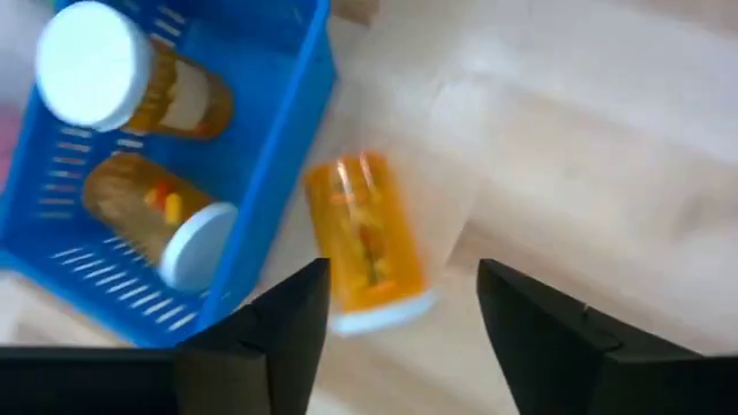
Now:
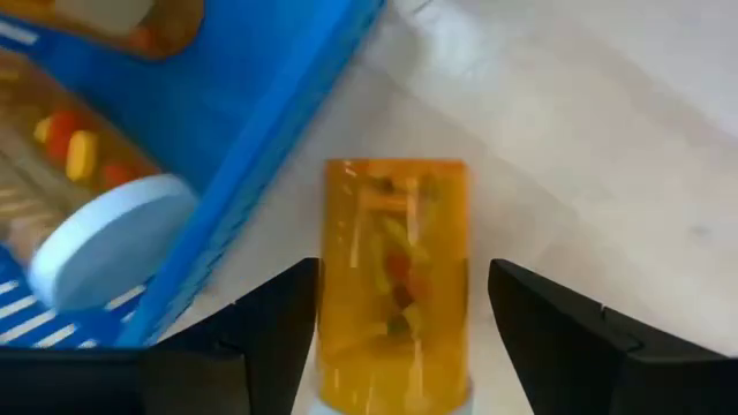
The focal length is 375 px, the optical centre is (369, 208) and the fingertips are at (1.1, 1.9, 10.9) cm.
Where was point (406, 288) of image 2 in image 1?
[373, 251]
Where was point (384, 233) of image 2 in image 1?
[350, 217]
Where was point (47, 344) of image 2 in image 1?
[165, 318]
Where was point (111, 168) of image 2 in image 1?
[189, 209]
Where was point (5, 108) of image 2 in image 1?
[128, 189]
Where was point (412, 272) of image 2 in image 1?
[374, 239]
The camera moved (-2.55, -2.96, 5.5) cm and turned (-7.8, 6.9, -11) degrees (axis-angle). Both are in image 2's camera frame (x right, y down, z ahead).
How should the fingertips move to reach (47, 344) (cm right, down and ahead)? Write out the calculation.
Match in image 1: (165, 318)
Lens distortion: small
With the camera's turn undone = (165, 318) rotated by (7.8, -6.9, 11) degrees = (94, 224)
Parallax in y = 224 - 344 = -120 px
Pixels from centre = 224 - 208 = 16 px
Depth = (focal length · move down - pixels from centre · move ahead) / parallax = (375 · (-2.96) - 16 · 5.5) / (-120) = (-1110 - 88) / (-120) = -1198 / (-120) = 10.0 cm
Right of the camera = (x - centre x) · depth / focal length = (47 - 369) · 10.0 / 375 = -8.6 cm
Down from the camera = (y - centre y) · depth / focal length = (344 - 208) · 10.0 / 375 = 3.6 cm
Offset = (right, down, depth) - fingertips = (-8.6, 3.6, 10.0) - (1.1, 1.9, 10.9) = (-9.7, 1.7, -0.9) cm
Would the fingertips close on that exact spot? no
